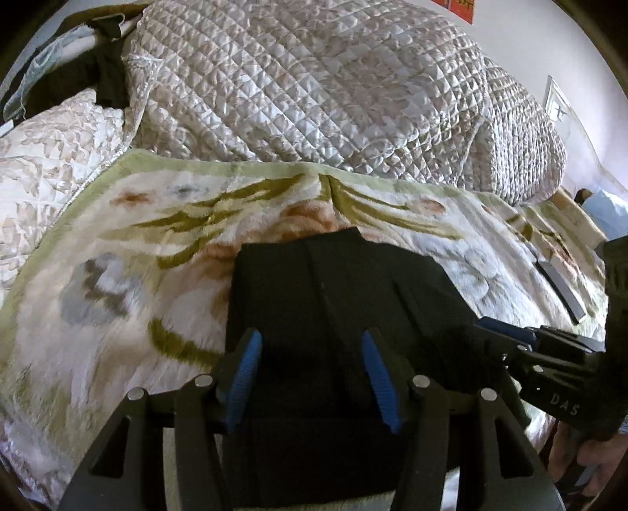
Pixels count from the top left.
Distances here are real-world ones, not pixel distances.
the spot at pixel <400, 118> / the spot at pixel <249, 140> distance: 32 centimetres
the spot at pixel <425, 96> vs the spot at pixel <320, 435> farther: the spot at pixel <425, 96>
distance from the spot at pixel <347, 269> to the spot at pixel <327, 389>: 8 centimetres
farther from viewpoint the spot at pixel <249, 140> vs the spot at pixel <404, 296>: the spot at pixel <249, 140>
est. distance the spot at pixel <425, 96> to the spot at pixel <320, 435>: 58 centimetres
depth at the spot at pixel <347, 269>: 17 centimetres
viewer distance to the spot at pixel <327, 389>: 11 centimetres
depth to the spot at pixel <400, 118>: 41 centimetres
